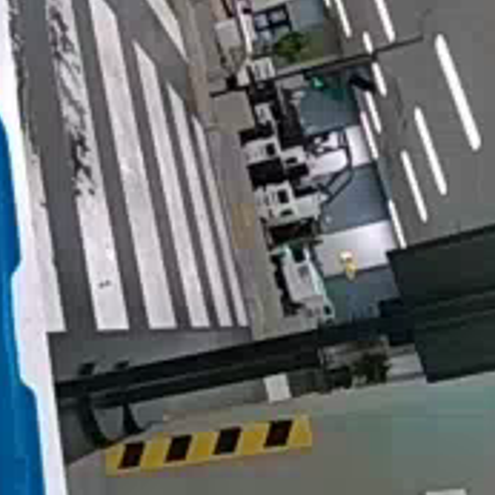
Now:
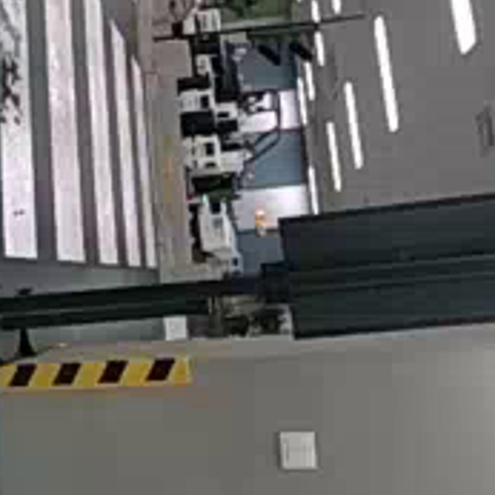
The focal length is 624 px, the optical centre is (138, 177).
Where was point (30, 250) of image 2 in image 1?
[121, 321]
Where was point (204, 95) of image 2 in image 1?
[269, 144]
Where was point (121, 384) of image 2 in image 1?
[237, 454]
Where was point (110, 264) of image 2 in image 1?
[202, 327]
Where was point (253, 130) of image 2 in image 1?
[324, 171]
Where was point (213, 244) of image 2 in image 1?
[302, 294]
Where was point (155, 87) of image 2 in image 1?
[219, 142]
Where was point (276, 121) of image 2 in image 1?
[346, 159]
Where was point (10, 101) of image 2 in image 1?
[82, 173]
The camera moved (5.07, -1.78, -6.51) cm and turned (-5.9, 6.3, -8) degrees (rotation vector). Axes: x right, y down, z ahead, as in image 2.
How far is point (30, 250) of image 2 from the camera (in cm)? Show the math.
Match in image 1: (121, 321)
Lens distortion: small
Corrected for the turn = (121, 321) rotated by (5.9, -6.3, 8) degrees = (38, 247)
Shift in x = 38 - 30 = 8 px, too small to triangulate
Estimated depth ~ 307.8 cm
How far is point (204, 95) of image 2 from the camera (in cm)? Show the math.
Match in image 1: (269, 144)
Lens distortion: small
Corrected for the turn = (269, 144) rotated by (5.9, -6.3, 8) degrees = (207, 94)
Shift in x = 207 - 204 = 3 px, too small to triangulate
Estimated depth ~ 966.5 cm
